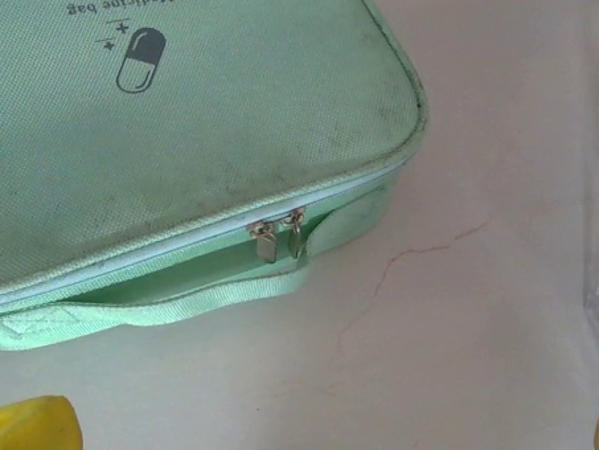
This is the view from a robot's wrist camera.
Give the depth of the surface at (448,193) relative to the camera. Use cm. approx. 33.5 cm
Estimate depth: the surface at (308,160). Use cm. approx. 23.2 cm
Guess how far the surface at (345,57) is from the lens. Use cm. approx. 25.7 cm
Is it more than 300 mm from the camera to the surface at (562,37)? yes
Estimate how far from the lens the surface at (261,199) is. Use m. approx. 0.222 m
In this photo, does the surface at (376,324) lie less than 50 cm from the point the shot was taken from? yes
